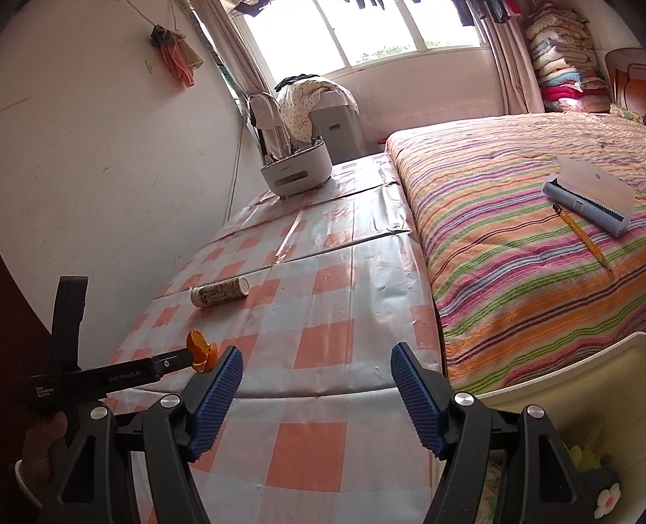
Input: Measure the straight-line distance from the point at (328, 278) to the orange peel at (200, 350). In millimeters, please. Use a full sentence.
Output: The real-world distance between the point at (328, 278) and the orange peel at (200, 350) is approximately 181 millimetres.
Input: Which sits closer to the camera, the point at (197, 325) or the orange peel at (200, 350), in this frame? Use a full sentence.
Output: Of the point at (197, 325) and the orange peel at (200, 350), the shallower in depth is the orange peel at (200, 350).
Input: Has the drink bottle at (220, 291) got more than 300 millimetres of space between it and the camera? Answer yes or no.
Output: Yes
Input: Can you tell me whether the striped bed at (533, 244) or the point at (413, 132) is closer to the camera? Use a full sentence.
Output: Weighing the striped bed at (533, 244) against the point at (413, 132) for camera distance, the nearer is the striped bed at (533, 244).
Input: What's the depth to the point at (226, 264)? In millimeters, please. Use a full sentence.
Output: The distance between the camera and the point at (226, 264) comes out to 532 millimetres.
